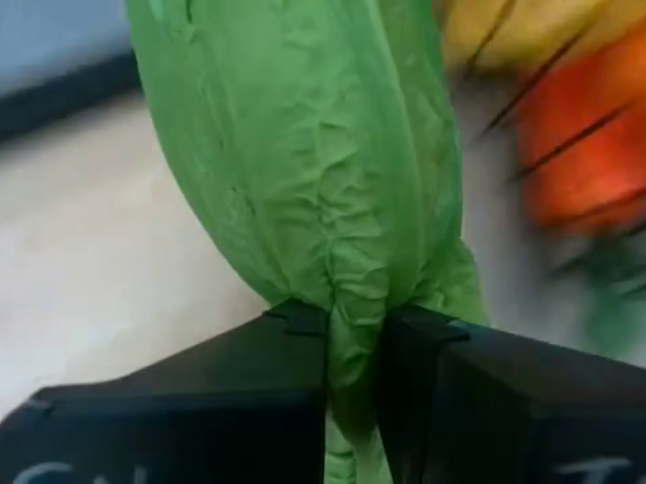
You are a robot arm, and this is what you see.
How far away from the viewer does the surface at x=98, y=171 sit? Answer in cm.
19.3 centimetres
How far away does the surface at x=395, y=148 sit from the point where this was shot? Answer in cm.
8.7 centimetres
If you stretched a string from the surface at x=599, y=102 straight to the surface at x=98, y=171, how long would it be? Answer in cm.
22.6 centimetres
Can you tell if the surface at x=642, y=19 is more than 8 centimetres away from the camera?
yes
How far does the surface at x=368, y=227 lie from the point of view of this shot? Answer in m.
0.088 metres
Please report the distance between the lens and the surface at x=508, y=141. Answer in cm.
24.7 centimetres
